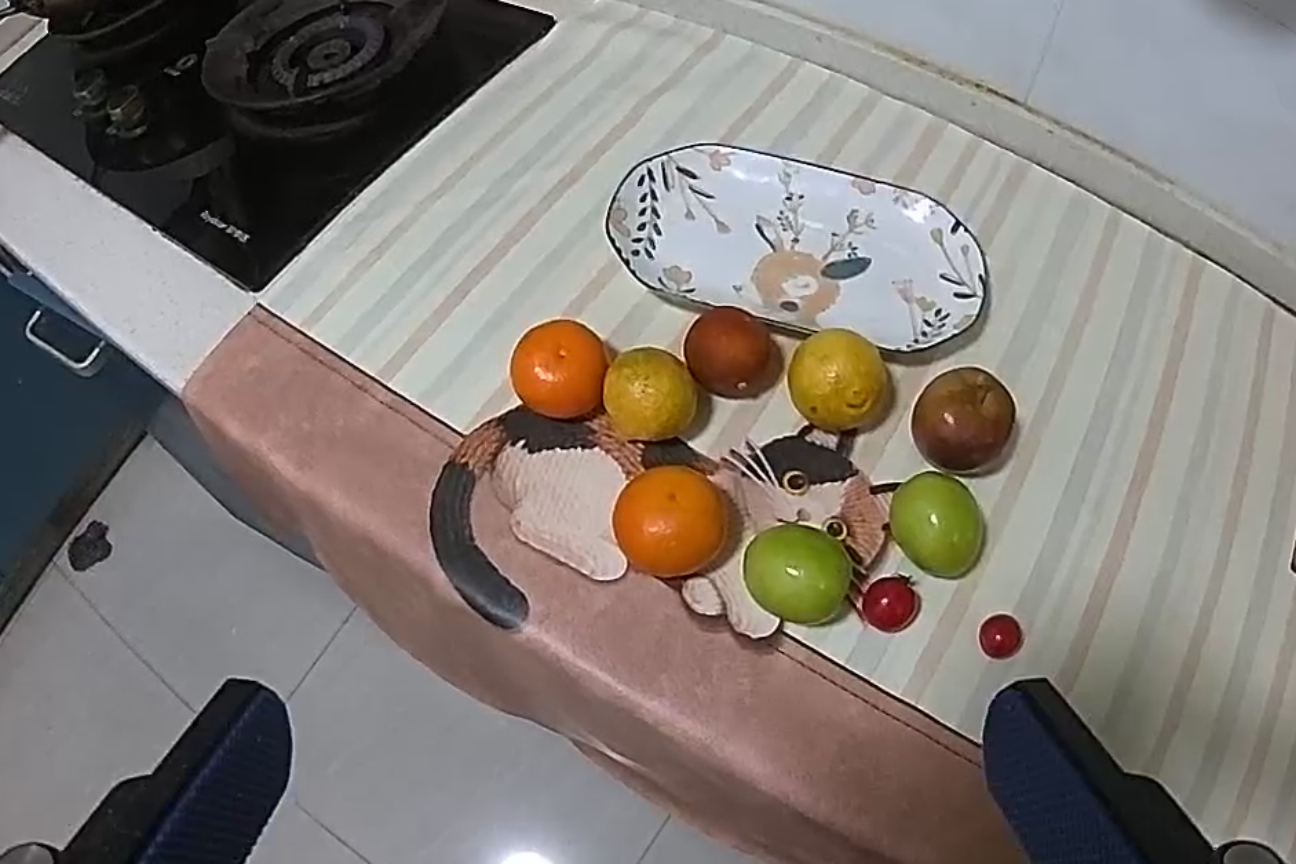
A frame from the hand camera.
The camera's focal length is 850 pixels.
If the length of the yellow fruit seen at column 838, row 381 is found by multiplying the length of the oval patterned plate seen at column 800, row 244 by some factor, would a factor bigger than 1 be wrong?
yes

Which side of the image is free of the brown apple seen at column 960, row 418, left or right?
left

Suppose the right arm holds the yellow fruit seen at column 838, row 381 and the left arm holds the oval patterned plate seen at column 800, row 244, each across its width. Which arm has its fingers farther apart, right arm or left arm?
left arm

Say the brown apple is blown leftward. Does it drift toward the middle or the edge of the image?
the middle

